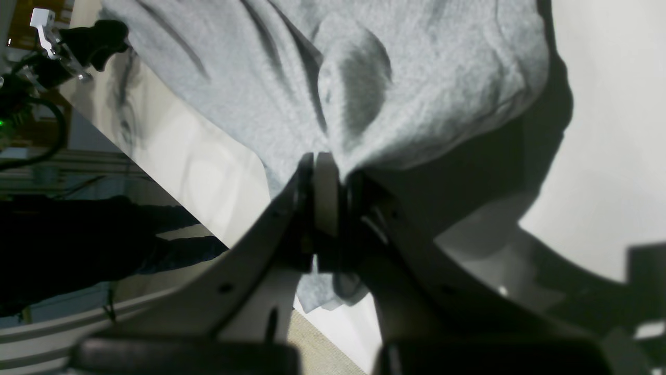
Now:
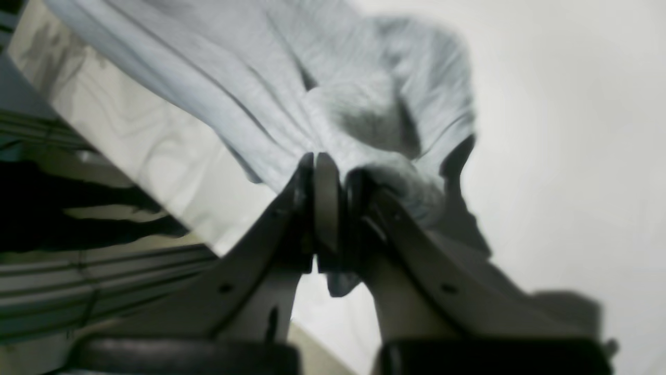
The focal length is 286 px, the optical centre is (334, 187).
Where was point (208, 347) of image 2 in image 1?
on the gripper
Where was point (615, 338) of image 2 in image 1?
out of view
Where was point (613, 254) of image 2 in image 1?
out of view
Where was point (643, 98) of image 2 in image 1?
out of view
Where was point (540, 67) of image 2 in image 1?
out of view
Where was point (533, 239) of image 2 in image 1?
out of view
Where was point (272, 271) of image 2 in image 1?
on the gripper
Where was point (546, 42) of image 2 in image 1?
out of view
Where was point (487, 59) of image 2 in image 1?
out of view
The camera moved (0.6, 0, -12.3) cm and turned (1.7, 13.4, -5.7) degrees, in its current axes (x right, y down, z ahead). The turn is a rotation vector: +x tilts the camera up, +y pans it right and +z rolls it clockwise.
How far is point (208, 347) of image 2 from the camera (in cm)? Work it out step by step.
In image 1: it moves with the camera, so can't triangulate
Depth ≈ 3.8 cm
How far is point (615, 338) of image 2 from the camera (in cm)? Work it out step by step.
In image 1: out of view, so can't triangulate
Depth ≈ 24.7 cm
